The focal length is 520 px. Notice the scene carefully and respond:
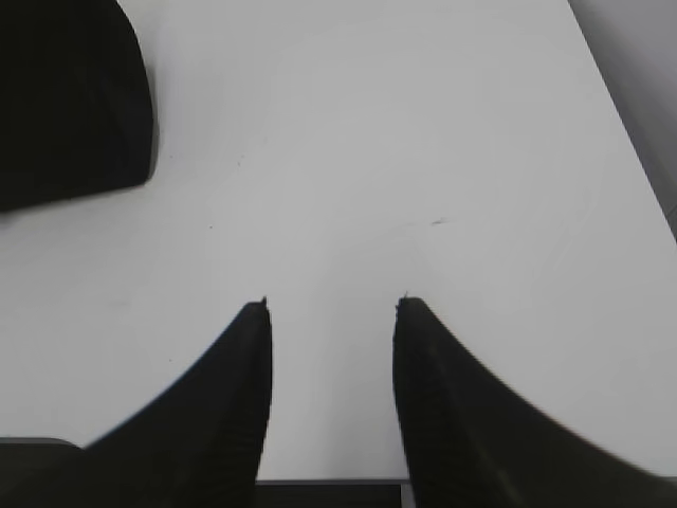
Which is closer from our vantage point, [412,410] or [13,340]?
[412,410]

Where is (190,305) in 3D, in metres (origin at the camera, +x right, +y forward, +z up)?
(-0.104, 0.361, -0.049)

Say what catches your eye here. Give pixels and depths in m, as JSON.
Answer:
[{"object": "bag", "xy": [63, 101], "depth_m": 0.346}]

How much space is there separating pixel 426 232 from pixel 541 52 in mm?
236

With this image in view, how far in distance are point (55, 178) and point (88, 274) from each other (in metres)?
0.078

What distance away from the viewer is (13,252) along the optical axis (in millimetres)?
386

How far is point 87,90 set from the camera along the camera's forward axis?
1.139 feet

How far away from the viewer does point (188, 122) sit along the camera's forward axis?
1.486 ft

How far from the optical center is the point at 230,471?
74 mm

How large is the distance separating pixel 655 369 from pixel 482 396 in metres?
0.318

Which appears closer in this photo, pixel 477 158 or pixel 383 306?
pixel 383 306

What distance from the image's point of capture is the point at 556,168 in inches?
16.59

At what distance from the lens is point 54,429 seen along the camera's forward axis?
1.048 feet

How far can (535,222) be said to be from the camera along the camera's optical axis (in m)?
0.394

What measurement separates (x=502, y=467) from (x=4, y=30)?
1.172 feet

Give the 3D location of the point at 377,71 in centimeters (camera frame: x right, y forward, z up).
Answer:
(3.4, 48.4, 15.2)

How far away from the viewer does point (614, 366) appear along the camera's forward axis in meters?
0.336

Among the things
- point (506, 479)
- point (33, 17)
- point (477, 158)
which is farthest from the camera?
point (477, 158)
